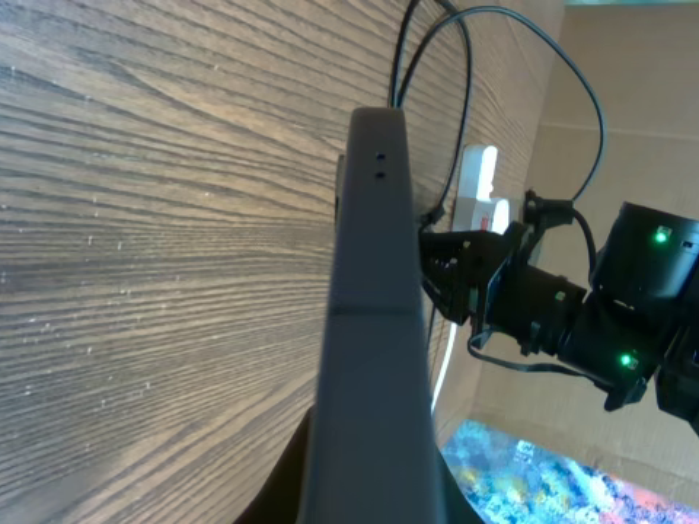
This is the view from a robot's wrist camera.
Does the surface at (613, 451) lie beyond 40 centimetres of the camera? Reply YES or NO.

YES

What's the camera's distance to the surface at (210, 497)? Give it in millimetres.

Its depth is about 277 millimetres.

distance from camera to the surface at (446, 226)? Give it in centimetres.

I'd estimate 53.9 centimetres.

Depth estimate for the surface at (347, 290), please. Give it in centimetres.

About 7.9 centimetres from the camera.

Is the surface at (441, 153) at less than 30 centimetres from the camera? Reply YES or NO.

NO

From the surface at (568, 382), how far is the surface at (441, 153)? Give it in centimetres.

Around 62.2 centimetres.

